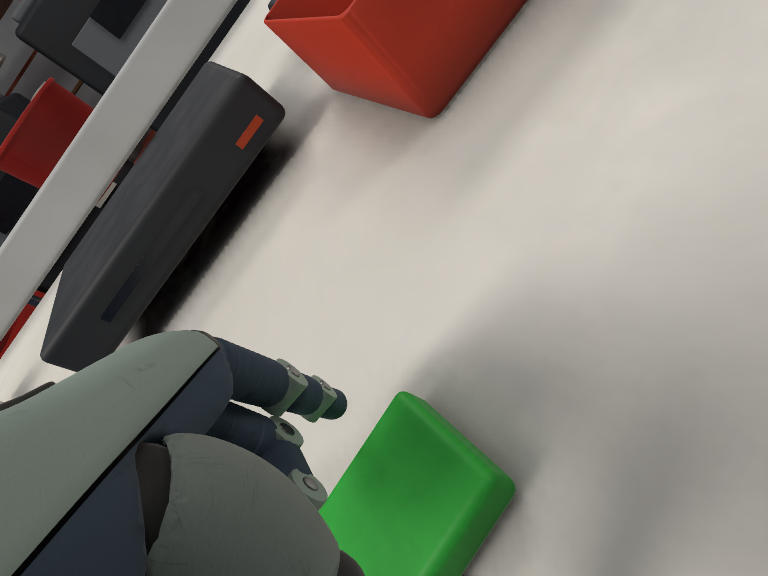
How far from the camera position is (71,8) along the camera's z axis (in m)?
3.70

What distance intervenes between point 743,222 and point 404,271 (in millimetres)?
139

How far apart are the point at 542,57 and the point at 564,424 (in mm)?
190

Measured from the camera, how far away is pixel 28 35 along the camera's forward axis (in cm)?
365.9

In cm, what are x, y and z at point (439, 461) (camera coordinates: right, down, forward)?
(1.8, 5.7, 15.4)

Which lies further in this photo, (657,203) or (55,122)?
(55,122)

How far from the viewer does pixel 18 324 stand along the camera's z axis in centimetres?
225.7

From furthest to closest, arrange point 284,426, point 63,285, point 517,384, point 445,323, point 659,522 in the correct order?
point 63,285 → point 445,323 → point 517,384 → point 284,426 → point 659,522

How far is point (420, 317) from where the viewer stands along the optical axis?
0.712ft

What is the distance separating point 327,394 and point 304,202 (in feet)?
0.74

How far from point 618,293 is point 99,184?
115.1 cm

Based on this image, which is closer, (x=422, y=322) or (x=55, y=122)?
(x=422, y=322)

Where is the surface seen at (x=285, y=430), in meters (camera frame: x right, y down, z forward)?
(-0.031, 0.044, 0.145)

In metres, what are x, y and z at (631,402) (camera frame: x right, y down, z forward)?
(0.074, 0.034, 0.140)

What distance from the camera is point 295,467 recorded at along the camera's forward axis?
131 mm

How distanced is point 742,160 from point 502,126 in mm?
113

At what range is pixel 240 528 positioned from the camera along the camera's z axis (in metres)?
0.07

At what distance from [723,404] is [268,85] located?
59.4 centimetres

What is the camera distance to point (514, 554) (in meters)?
0.14

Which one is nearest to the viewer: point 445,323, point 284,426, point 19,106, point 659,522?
point 659,522

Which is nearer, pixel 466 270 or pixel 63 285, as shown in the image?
pixel 466 270

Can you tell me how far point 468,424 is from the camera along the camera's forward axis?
0.17m

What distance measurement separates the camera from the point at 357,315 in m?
0.25
